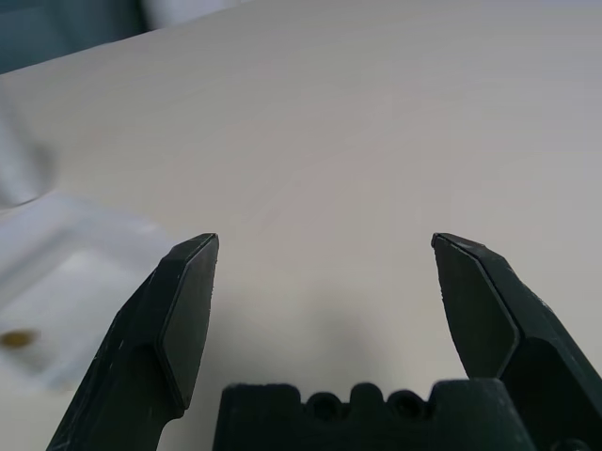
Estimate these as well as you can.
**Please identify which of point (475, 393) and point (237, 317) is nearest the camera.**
Point (475, 393)

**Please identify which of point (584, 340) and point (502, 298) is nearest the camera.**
Point (502, 298)

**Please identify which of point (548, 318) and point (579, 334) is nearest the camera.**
Point (548, 318)

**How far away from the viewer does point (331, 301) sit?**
21.7 cm

